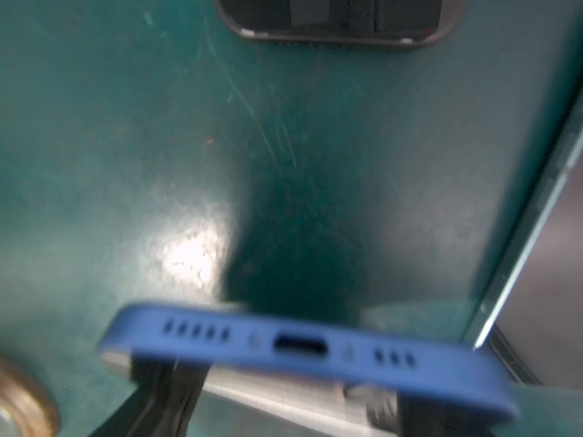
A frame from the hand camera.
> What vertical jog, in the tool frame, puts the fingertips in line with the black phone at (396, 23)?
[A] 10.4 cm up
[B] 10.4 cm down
A
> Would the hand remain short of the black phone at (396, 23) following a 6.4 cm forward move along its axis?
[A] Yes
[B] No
B
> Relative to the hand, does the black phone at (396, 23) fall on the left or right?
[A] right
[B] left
A
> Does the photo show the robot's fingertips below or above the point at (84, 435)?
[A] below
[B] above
B
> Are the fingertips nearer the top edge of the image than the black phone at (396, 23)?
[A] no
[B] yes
A
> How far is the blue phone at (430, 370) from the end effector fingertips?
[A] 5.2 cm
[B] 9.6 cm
A
